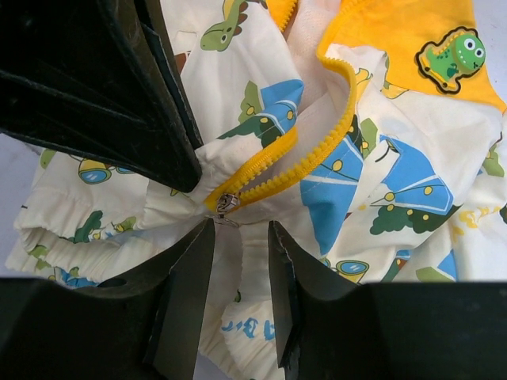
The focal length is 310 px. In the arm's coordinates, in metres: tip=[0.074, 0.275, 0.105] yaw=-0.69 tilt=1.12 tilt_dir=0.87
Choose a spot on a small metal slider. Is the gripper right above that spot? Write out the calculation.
Small metal slider: pixel (228, 203)
Where the gripper would land: (241, 232)
Error right in the picture ≈ -0.006 m
Error up in the picture ≈ 0.012 m
Picture right, in the arm's axes = (cos(yaw), sin(yaw)) = (cos(-0.69), sin(-0.69)) = (0.771, -0.637)
Picture up, in the arm's axes = (-sin(yaw), cos(yaw)) = (0.637, 0.771)
Move = error right · picture right + error up · picture up = -0.006 · (0.771, -0.637) + 0.012 · (0.637, 0.771) = (0.003, 0.013) m
Goal = tip + move = (0.074, 0.275) + (0.003, 0.013) = (0.077, 0.288) m
Distance to move = √(0.003² + 0.013²) = 0.013 m
Lined up (within 0.02 m)? 0.013 < 0.02, so yes
